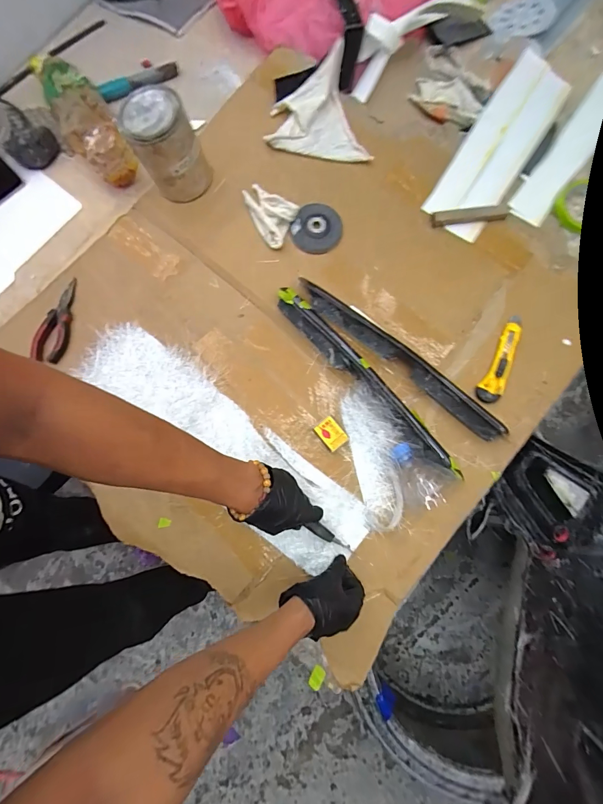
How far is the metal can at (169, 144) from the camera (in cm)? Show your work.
Edges: (134, 91), (200, 197)
True size parallel to the image plane ≈ 21.4 cm
Size in pixels = √((200 - 134)² + (197 - 91)²) = 125 px
Focal length ≈ 360 px
Depth = focal length × true size / size in pixels = 360 × 21.4 / 125 = 61.6 cm
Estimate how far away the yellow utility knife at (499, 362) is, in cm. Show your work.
Edges: (521, 323), (483, 403)
True size parallel to the image plane ≈ 14.8 cm
Size in pixels = √((521 - 483)² + (403 - 323)²) = 89 px
Depth = focal length × true size / size in pixels = 360 × 14.8 / 89 = 59.9 cm
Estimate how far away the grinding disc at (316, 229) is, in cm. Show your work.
Edges: (289, 229), (343, 229)
True size parallel to the image plane ≈ 9.7 cm
Size in pixels = 343 - 289 = 54 px
Depth = focal length × true size / size in pixels = 360 × 9.7 / 54 = 64.7 cm
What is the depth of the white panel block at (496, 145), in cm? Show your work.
Edges: (550, 66), (445, 227)
True size parallel to the image plane ≈ 35.4 cm
Size in pixels = √((550 - 445)² + (227 - 66)²) = 192 px
Depth = focal length × true size / size in pixels = 360 × 35.4 / 192 = 66.4 cm
